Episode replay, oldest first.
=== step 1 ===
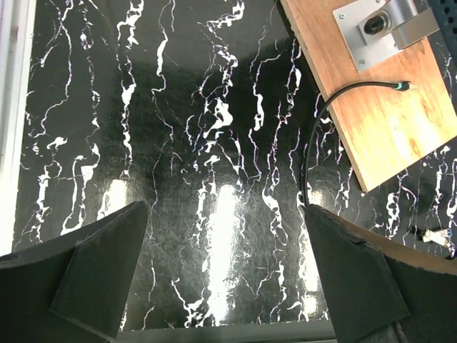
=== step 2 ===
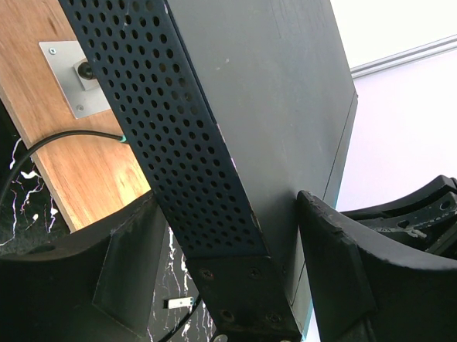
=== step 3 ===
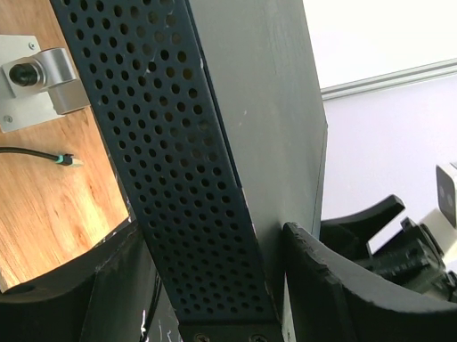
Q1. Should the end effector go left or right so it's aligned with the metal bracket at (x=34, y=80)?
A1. Left

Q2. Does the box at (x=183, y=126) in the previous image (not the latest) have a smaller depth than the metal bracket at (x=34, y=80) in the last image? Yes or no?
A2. Yes

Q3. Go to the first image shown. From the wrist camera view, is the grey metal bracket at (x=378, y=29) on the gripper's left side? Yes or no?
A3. No

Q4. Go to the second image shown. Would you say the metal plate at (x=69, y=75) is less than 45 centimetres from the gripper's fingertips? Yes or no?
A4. Yes

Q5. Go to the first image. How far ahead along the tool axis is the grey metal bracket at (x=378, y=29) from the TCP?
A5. 32.3 centimetres

